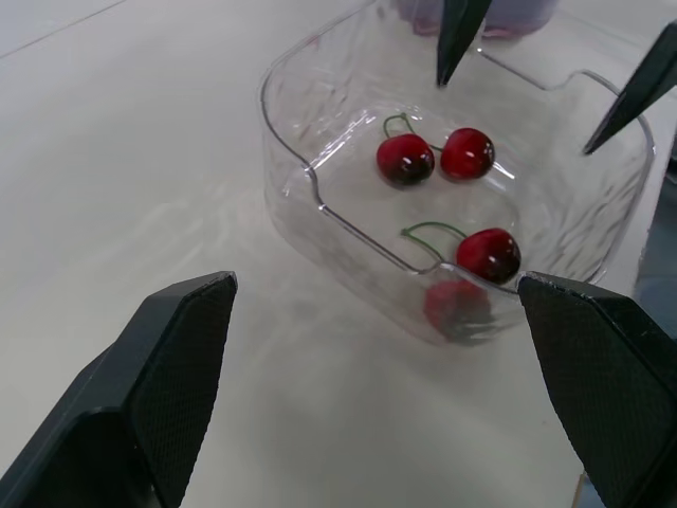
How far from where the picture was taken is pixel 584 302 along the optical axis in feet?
0.251

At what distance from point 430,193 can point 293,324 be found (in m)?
0.115

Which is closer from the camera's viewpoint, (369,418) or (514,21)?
(369,418)

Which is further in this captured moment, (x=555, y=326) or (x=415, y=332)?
(x=415, y=332)

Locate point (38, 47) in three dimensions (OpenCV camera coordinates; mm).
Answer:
(-189, -127, 258)

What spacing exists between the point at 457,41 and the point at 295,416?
0.172 m

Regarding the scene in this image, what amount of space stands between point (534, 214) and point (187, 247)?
20.0cm

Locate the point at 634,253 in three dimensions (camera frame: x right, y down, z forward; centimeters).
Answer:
(17.8, 0.2, 24.8)

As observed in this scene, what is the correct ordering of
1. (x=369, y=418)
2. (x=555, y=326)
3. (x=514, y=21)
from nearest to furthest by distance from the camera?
(x=555, y=326)
(x=369, y=418)
(x=514, y=21)

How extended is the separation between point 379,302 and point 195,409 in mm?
138

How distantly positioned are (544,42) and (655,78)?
23.9 cm

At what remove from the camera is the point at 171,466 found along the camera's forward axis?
0.065 meters

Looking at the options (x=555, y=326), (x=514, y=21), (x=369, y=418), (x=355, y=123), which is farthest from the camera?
(x=514, y=21)

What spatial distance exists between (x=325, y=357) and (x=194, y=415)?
4.58 inches

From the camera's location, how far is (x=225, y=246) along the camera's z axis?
204 millimetres

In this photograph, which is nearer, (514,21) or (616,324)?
(616,324)

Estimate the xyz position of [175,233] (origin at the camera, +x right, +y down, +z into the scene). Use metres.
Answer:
(-0.082, -0.009, 0.205)

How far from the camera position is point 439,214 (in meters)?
0.239

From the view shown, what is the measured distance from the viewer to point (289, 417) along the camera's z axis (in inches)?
6.54

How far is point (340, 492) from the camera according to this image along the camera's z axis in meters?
0.150

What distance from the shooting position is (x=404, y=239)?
226 mm

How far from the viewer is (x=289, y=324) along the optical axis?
0.191 metres

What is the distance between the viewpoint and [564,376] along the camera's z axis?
82 mm
